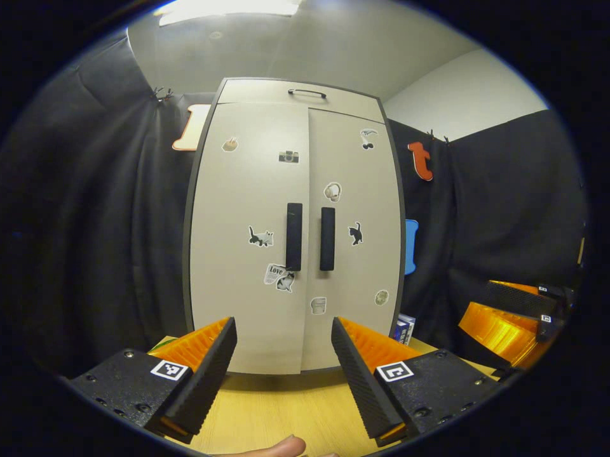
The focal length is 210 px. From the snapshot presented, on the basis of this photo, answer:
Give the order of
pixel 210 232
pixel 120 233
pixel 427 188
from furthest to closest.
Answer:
pixel 427 188
pixel 120 233
pixel 210 232

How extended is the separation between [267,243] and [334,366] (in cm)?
20.7

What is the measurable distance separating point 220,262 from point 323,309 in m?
0.12

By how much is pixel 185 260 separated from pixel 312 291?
132 millimetres

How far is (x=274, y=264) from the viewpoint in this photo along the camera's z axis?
0.612ft

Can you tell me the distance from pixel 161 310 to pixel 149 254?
0.18 meters

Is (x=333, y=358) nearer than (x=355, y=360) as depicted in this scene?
No

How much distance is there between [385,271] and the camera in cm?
23.0

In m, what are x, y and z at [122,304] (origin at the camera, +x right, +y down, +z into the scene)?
(-0.486, 0.236, 0.342)

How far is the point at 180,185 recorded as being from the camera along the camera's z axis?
0.44 metres

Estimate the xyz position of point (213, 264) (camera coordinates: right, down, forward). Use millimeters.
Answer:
(-85, 39, 173)

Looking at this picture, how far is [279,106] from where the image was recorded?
8.19 inches

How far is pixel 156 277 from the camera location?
0.41 metres

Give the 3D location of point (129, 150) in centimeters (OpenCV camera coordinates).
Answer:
(-49.4, -26.4, 37.4)

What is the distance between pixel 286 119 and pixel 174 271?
47.2 centimetres

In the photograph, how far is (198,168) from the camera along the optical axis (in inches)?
7.05

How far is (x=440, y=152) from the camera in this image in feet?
1.75

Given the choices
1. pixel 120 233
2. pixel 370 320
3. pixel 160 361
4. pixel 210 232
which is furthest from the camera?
pixel 120 233

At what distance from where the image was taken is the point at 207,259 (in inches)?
6.78

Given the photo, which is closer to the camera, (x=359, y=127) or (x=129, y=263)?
(x=359, y=127)

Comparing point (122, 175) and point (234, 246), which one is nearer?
point (234, 246)

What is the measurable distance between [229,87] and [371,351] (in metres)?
0.34

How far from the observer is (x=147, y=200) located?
0.41 meters
